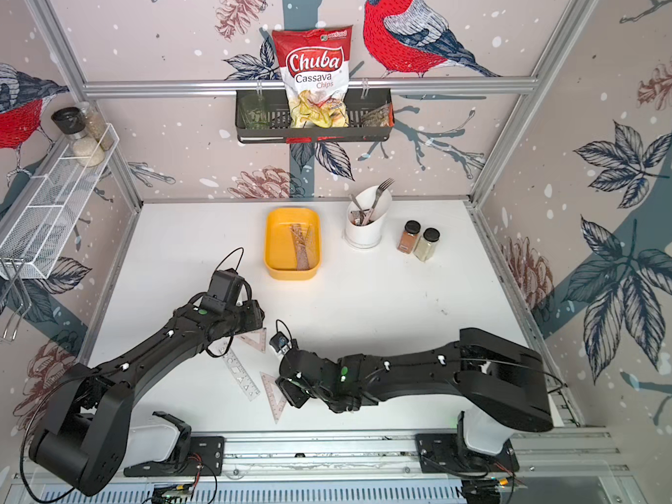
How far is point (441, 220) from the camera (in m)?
1.189
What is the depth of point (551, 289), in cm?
92.9
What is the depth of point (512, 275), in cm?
108.1
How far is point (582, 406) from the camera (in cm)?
84.0
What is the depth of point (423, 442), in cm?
75.5
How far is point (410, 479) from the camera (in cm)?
72.2
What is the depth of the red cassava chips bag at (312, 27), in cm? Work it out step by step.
Endpoints: (271, 30), (352, 24)
True size ≈ 18.4 cm
Apparent size = sqrt((352 - 271)^2 + (30 - 24)^2) = 81 px
Focal length ≈ 360 px
Depth = focal length * true size / apparent size = 360 * 18.4 / 81 = 81.8 cm
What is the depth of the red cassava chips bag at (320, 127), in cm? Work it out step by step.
Endpoints: (292, 128), (347, 126)
True size ≈ 13.9 cm
Apparent size = sqrt((347 - 292)^2 + (128 - 126)^2) = 55 px
Depth = focal length * true size / apparent size = 360 * 13.9 / 55 = 91.0 cm
